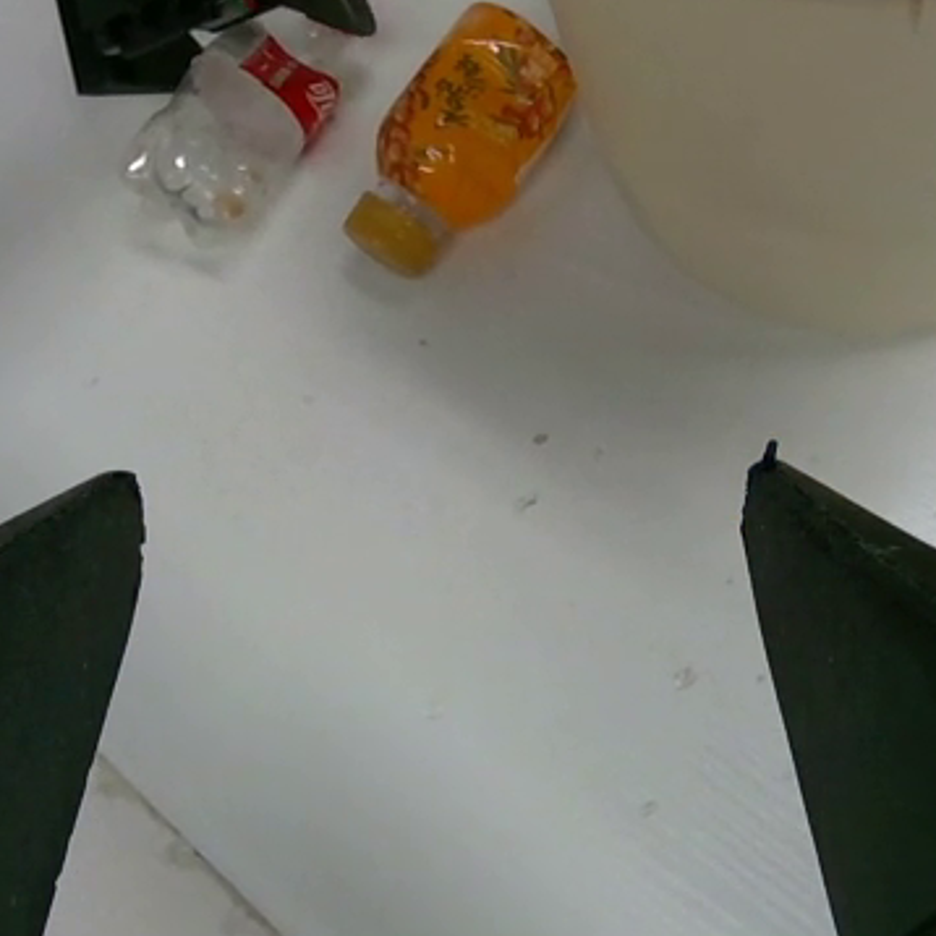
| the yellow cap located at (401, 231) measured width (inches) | 1 |
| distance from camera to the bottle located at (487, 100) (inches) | 17 |
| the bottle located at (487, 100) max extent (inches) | 5 |
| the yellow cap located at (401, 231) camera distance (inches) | 17 |
